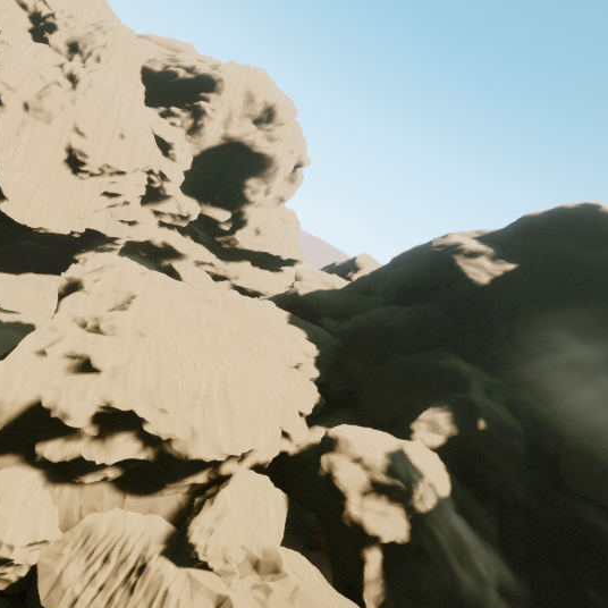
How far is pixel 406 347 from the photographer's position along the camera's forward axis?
42317 mm

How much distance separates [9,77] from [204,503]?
59.0m

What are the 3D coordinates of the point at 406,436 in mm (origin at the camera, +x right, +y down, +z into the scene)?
(8409, 10865, 29632)

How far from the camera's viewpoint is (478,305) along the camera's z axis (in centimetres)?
4107

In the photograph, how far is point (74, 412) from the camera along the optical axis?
23.1 metres

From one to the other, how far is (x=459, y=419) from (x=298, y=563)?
677 inches

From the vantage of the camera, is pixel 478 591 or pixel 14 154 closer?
pixel 478 591

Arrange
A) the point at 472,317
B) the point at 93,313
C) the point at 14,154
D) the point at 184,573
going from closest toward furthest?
the point at 184,573 → the point at 93,313 → the point at 472,317 → the point at 14,154

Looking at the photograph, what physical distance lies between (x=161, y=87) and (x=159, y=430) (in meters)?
66.1

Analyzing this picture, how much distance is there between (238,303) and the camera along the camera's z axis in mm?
40699

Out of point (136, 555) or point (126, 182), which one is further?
point (126, 182)

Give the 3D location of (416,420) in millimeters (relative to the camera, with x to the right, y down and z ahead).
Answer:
(9591, 9920, 30758)

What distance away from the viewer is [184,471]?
23964mm

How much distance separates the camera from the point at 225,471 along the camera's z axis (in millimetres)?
24578

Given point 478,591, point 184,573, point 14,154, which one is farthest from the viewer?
point 14,154

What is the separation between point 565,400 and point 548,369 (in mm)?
3252

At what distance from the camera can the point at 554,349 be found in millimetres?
35709

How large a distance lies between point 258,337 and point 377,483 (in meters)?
18.0

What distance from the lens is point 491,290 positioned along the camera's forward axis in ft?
134

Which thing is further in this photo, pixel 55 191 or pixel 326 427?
pixel 55 191

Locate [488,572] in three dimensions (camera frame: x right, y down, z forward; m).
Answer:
(12.52, 18.25, 24.45)

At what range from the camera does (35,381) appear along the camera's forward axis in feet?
80.6

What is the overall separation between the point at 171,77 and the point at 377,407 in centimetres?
6786
